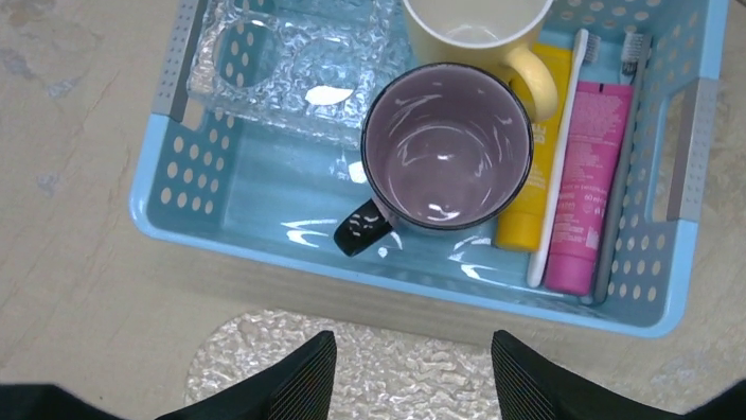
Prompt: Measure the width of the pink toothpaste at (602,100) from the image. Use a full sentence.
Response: The breadth of the pink toothpaste at (602,100) is about 3.0 cm.

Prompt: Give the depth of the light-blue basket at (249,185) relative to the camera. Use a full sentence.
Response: From the lens, the light-blue basket at (249,185) is about 32.4 cm away.

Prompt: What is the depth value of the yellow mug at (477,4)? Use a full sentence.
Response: From where the picture was taken, the yellow mug at (477,4) is about 25.2 cm away.

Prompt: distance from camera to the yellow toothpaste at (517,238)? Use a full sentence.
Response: The camera sees the yellow toothpaste at (517,238) at a depth of 29.5 cm.

